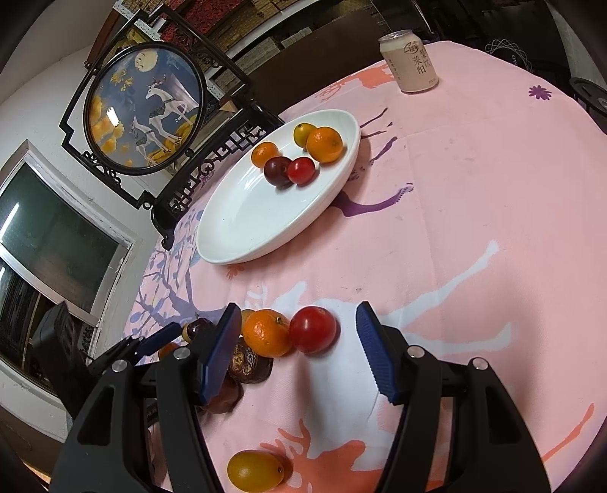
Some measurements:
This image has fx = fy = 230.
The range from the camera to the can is 0.21 m.
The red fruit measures 0.03 m across.
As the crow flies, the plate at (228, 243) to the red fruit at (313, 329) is 0.20 m.
